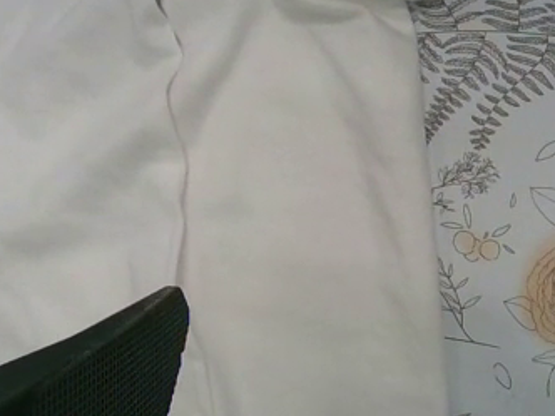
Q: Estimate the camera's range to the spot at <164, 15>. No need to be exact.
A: Around 31 cm.
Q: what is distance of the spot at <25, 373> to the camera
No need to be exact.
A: Around 10 cm.
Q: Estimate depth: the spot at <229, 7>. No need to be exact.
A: Around 30 cm.
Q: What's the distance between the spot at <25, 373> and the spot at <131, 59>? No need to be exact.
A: Around 23 cm.
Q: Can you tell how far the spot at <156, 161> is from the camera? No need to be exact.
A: Around 30 cm.
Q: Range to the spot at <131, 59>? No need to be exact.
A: Around 31 cm.
